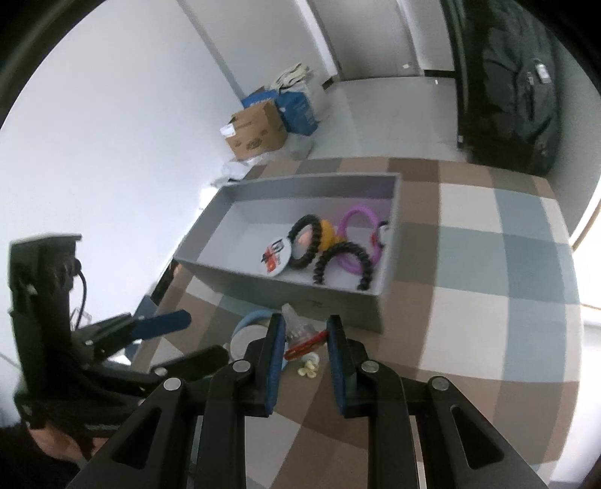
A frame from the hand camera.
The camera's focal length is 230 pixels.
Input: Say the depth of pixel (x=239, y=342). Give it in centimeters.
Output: 17.7
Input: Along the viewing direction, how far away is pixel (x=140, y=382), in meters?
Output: 0.088
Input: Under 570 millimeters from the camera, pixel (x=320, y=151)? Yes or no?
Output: no
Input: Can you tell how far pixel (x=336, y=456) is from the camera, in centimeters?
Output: 11.3
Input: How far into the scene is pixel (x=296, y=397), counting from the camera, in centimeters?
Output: 14.8
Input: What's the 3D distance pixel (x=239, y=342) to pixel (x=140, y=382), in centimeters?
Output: 9.5
